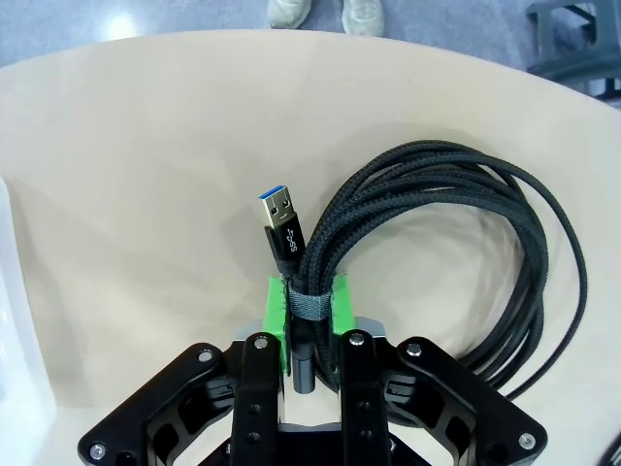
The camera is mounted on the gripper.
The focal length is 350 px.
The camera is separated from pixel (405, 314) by 0.16 m.
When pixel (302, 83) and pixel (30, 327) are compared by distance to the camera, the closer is pixel (302, 83).
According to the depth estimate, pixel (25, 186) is 0.14 m from the camera.
